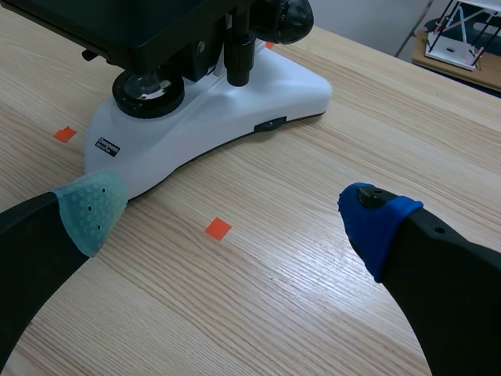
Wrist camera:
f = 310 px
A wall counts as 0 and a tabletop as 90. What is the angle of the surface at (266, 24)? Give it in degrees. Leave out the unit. 4
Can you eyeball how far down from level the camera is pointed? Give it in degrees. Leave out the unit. 59
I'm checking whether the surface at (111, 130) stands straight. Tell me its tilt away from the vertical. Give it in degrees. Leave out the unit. 67
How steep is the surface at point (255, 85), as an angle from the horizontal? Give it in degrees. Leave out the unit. 18
